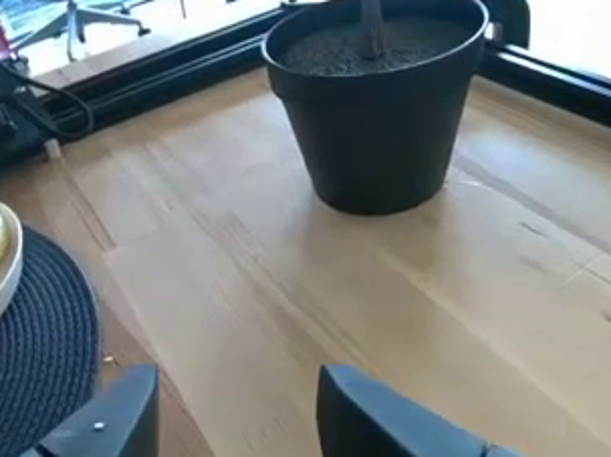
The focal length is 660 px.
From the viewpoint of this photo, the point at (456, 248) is 0.377 meters away.
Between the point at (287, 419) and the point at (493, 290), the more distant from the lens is the point at (493, 290).
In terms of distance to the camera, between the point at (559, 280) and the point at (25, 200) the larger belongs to the point at (25, 200).
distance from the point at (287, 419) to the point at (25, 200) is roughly 0.288 meters
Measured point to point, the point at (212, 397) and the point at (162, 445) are 0.034 meters apart.
